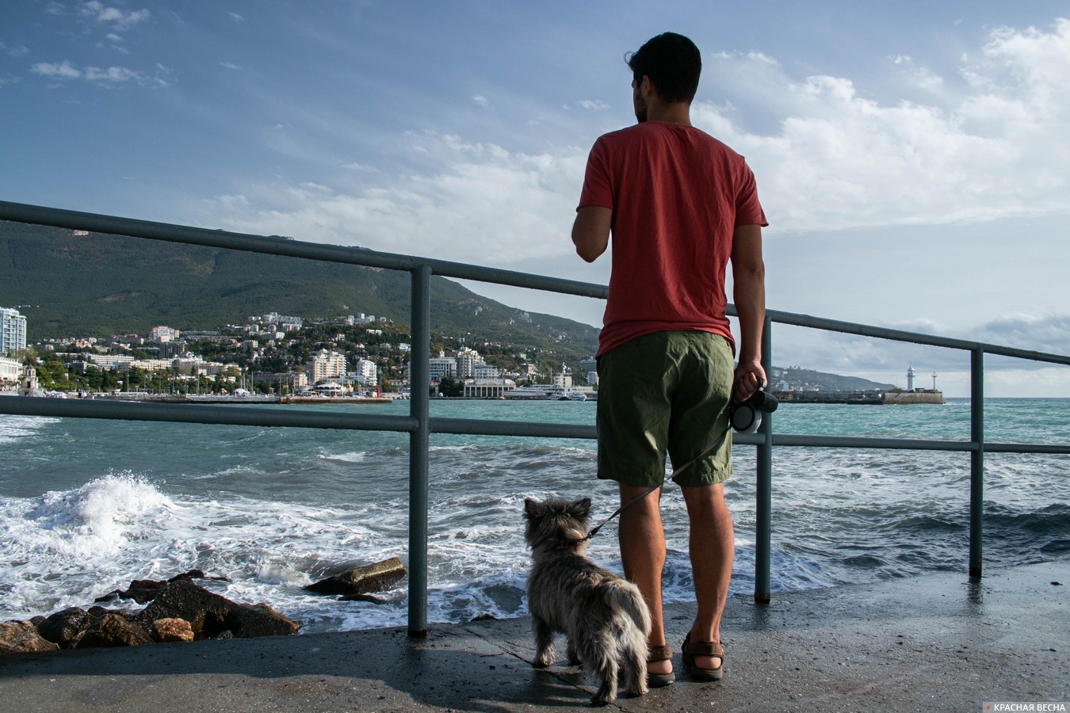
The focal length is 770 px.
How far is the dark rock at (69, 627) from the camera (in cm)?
419.9
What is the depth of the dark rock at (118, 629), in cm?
329.5
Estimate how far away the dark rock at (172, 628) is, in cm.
405.5
